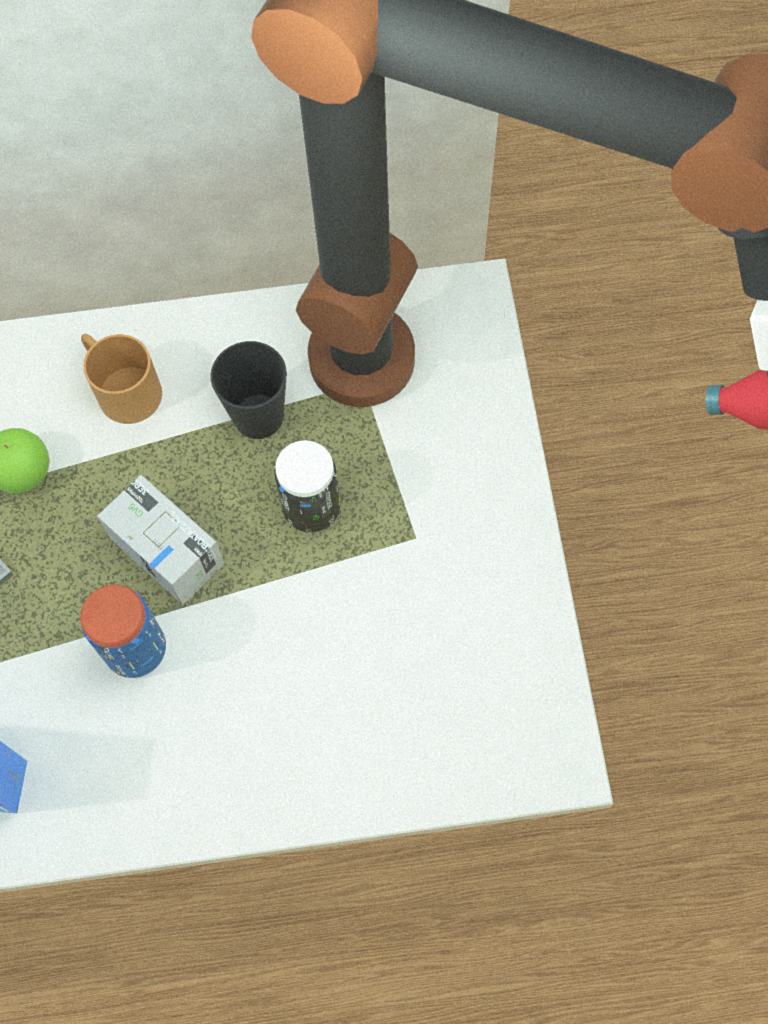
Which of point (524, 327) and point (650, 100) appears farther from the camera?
point (524, 327)

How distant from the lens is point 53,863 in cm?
143.2

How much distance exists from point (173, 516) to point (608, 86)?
2.277 feet

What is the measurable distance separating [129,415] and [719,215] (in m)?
0.773

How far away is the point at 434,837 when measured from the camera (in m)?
2.283

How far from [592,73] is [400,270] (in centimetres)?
43.0

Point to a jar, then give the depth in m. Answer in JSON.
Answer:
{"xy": [123, 631], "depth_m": 1.390}

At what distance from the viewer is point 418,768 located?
1464mm

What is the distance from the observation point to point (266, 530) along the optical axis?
1572 millimetres

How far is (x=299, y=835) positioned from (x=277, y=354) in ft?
1.798

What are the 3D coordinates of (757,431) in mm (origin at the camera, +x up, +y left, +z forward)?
(157, -729, 2562)

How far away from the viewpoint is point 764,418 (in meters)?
1.287

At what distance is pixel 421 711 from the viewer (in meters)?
1.488

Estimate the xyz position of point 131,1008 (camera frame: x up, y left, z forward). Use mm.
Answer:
(-827, 420, 2187)

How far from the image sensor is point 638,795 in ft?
7.559

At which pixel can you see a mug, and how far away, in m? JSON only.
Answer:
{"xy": [120, 373], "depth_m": 1.651}

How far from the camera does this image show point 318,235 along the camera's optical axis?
137.0 centimetres

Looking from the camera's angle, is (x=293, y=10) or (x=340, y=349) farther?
(x=340, y=349)

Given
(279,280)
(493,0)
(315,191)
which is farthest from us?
(279,280)
